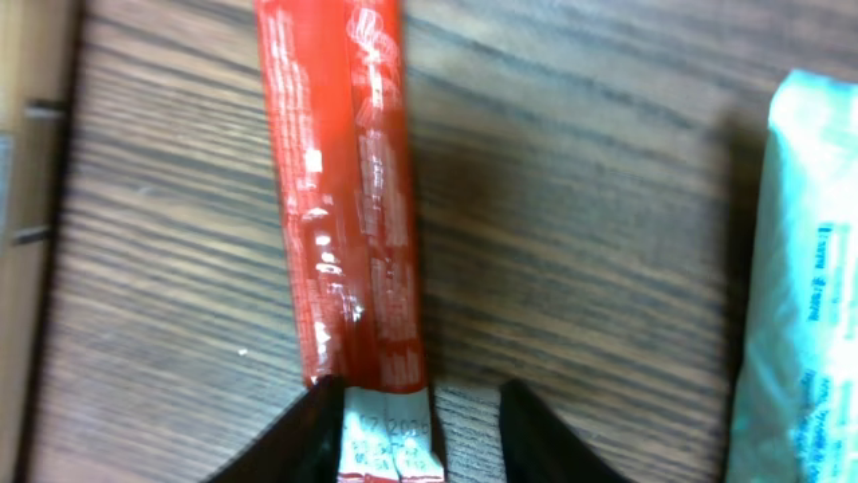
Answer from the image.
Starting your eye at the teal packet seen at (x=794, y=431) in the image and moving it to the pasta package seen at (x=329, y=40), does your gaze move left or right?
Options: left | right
left
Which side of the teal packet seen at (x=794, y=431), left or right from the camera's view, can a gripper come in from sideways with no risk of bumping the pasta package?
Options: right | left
right
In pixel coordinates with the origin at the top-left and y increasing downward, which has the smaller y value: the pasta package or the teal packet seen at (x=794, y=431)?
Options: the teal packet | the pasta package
the pasta package
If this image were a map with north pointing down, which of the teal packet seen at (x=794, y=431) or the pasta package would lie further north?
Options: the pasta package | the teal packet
the teal packet
